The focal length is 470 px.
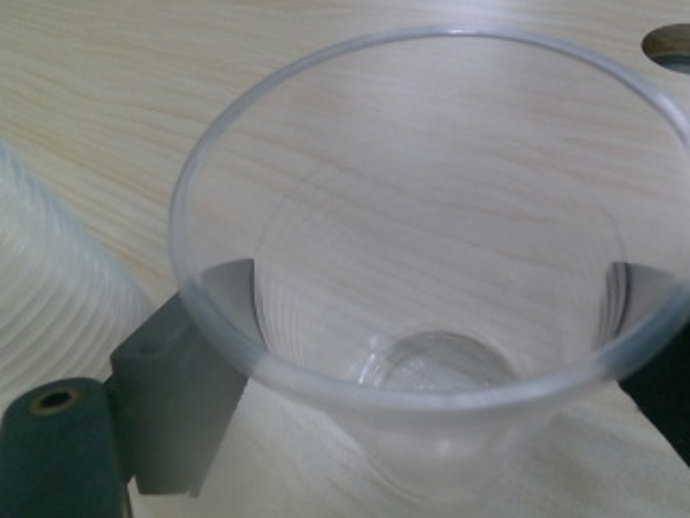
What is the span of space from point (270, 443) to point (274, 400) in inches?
0.49

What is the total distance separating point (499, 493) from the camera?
0.386 feet

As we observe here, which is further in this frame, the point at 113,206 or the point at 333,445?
the point at 113,206

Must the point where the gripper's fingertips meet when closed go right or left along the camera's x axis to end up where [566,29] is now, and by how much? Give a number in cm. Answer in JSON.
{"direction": "right", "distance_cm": 10.2}

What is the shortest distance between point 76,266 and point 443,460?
0.12m

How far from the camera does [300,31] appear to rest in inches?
11.49

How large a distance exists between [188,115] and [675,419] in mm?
248

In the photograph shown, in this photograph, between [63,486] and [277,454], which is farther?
[277,454]

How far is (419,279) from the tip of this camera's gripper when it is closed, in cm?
3.6

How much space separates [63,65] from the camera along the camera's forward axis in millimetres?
314

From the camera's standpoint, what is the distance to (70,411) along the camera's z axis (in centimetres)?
6.2

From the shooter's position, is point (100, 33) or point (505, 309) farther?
point (100, 33)

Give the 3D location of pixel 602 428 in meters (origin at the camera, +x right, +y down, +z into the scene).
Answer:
(0.070, 0.046, 0.121)

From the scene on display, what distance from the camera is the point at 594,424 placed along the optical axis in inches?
4.82

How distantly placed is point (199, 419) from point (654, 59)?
286mm

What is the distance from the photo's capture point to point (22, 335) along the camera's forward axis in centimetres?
12.2

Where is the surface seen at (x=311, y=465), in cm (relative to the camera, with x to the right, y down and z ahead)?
(-0.9, 5.7, 13.2)

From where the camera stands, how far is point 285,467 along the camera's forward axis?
133 millimetres

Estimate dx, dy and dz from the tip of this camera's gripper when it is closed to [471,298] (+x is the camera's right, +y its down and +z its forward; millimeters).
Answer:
(20, 6, 30)

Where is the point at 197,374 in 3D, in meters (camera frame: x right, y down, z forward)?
(-0.022, 0.017, 0.073)

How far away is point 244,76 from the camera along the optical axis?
0.27 metres

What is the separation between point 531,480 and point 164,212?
6.83 inches

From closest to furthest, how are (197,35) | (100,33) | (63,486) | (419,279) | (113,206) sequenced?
(63,486) < (419,279) < (113,206) < (197,35) < (100,33)

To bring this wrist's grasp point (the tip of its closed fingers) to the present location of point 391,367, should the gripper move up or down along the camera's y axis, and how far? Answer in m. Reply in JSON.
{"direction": "down", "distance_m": 0.025}

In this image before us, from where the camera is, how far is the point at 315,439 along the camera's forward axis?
0.446 feet

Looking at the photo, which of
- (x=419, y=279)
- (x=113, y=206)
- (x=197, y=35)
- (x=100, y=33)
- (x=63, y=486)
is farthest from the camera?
(x=100, y=33)

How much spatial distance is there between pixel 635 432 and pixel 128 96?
0.29 metres
